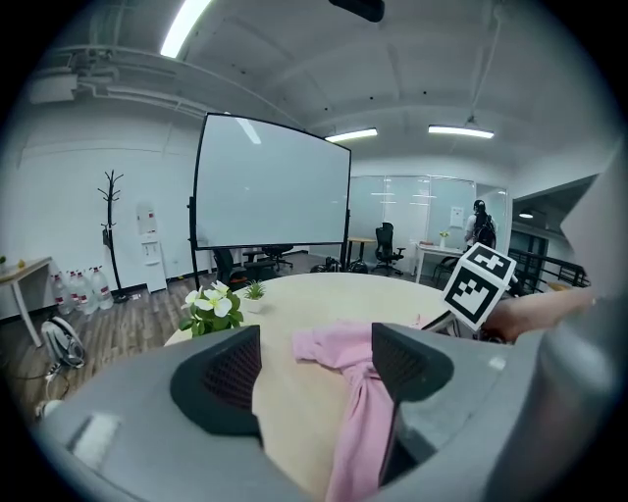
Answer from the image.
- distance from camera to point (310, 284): 0.6 m.
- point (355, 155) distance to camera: 3.5 m.
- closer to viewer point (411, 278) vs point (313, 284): Point (313, 284).
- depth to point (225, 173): 0.8 m.
